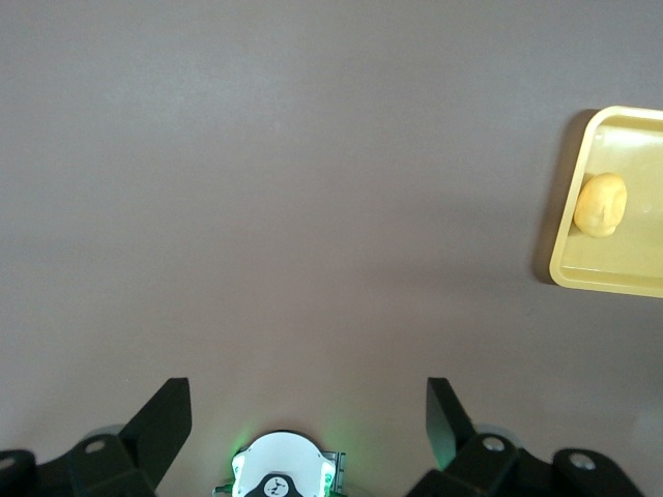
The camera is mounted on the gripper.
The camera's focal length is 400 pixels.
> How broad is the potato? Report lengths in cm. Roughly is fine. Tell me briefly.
The true width of the potato is 7cm.
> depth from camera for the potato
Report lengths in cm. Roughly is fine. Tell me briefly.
The depth of the potato is 56cm.
